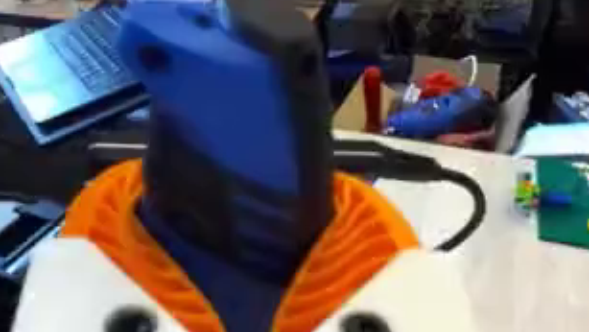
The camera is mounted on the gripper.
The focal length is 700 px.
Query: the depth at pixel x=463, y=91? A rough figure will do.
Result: 4 ft
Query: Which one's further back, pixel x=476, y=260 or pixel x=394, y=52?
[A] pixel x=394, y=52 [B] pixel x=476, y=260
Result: A
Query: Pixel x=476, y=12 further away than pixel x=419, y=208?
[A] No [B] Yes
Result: B
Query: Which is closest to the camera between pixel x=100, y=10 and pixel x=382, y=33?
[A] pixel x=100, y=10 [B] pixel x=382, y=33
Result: A
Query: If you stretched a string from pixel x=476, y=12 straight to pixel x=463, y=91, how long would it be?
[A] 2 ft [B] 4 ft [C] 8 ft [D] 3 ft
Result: C
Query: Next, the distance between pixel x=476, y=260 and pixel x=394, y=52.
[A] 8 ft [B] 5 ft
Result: A
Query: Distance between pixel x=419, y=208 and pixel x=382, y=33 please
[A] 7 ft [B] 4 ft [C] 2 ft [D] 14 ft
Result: A
